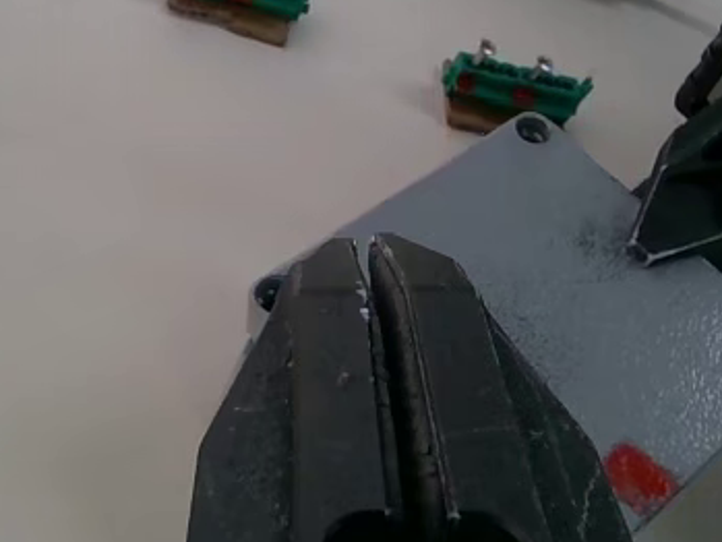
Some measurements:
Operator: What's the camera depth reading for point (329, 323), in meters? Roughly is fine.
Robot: 0.07
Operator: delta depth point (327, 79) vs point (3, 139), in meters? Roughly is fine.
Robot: 0.05
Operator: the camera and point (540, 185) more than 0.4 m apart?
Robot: No.
